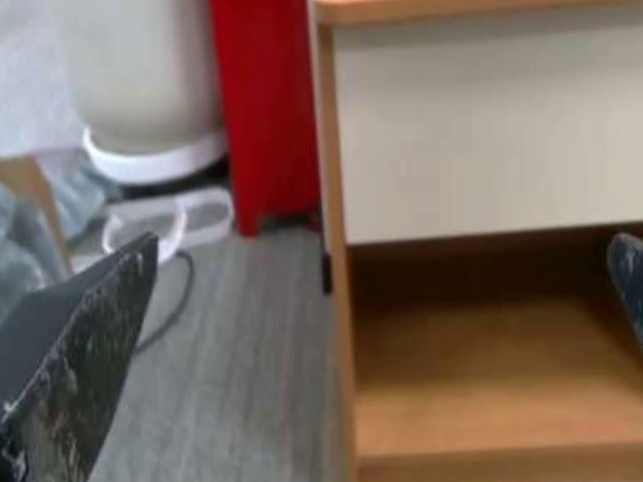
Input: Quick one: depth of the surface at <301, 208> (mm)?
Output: Approximately 1052 mm.
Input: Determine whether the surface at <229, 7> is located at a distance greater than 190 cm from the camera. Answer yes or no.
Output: no
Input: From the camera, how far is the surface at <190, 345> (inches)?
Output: Approximately 33.6 in.
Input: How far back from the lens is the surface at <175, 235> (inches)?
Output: 41.6 in, roughly.
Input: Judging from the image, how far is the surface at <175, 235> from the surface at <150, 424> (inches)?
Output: ~14.6 in
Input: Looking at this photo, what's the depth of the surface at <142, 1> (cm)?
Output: Depth: 96.6 cm.
